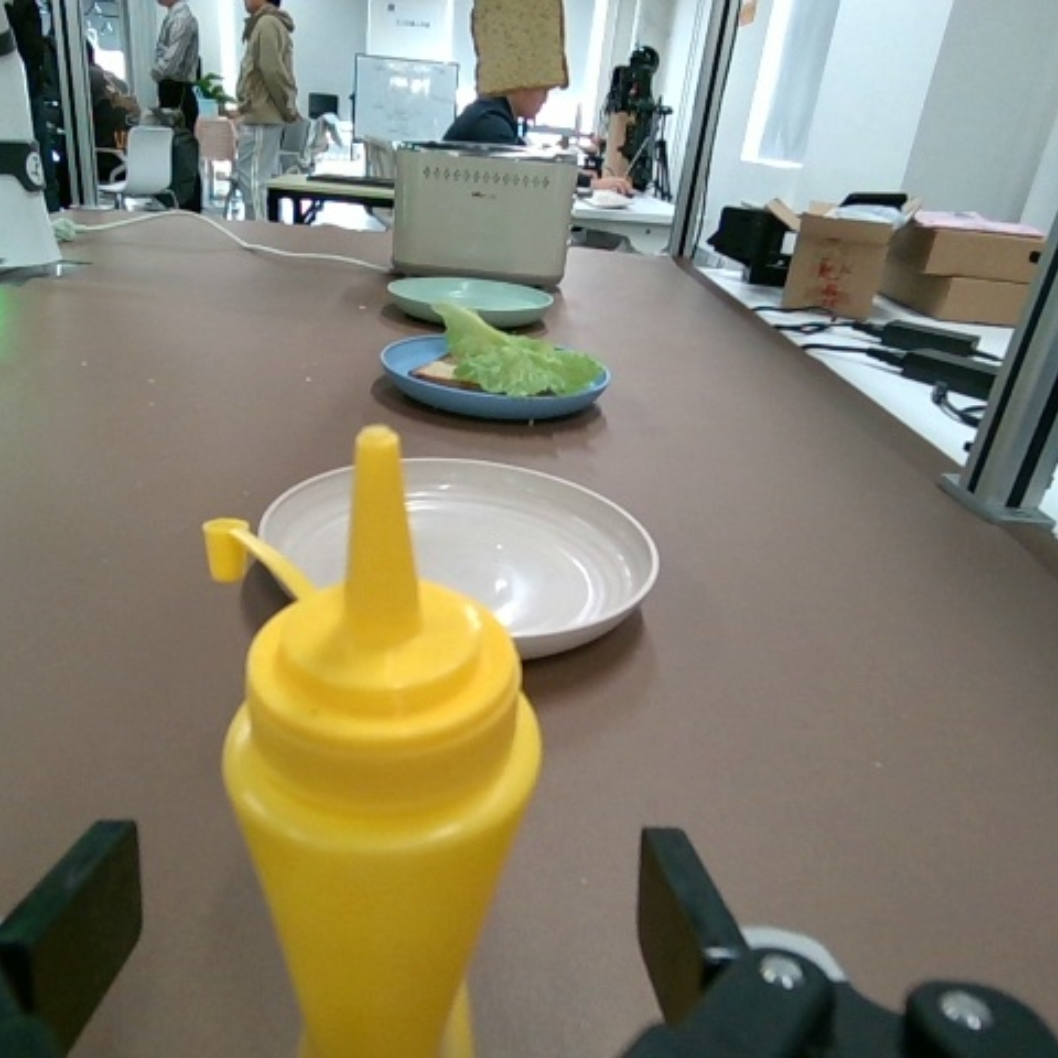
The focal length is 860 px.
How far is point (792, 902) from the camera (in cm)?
26.9
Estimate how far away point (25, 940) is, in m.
0.113
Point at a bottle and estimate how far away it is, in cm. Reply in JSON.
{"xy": [382, 772], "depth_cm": 10.7}
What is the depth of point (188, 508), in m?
0.490
